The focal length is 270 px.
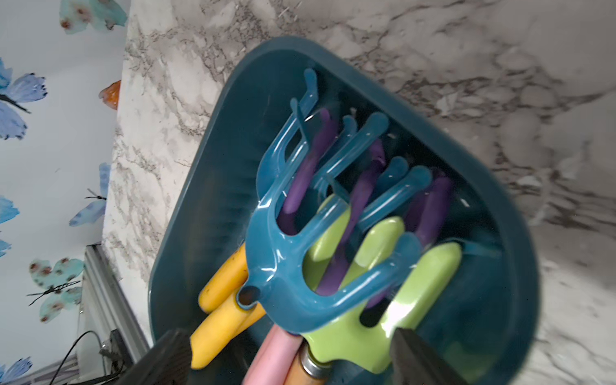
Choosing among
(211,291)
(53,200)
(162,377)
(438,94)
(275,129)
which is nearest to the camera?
(162,377)

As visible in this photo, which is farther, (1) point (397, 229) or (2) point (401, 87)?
(2) point (401, 87)

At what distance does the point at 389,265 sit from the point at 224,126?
114 millimetres

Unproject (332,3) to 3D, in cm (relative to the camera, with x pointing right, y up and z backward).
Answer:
(1.5, 11.7, -18.4)

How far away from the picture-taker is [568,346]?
12.5 centimetres

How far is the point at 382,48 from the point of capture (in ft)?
0.542

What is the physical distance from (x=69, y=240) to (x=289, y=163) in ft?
2.015

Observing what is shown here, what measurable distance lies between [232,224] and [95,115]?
1.423 ft

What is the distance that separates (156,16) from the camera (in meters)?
0.331

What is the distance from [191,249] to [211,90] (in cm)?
14.8

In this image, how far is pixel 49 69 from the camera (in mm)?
398

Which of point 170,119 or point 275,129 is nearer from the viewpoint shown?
point 275,129

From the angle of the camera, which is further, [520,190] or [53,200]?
[53,200]

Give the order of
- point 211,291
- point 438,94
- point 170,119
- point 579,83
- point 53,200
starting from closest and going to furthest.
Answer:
point 579,83 < point 438,94 < point 211,291 < point 170,119 < point 53,200

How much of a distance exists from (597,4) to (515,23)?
0.024 meters

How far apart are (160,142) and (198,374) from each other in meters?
0.252

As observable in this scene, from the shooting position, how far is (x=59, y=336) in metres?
0.573

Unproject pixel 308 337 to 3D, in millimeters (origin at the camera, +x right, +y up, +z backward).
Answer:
(-1, -81, -164)

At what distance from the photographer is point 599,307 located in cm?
11.9

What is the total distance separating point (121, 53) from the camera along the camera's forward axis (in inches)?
18.19

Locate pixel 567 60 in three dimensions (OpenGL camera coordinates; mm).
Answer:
(105, 50, -122)

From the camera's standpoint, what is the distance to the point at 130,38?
380mm

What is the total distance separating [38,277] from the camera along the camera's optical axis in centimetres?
50.1
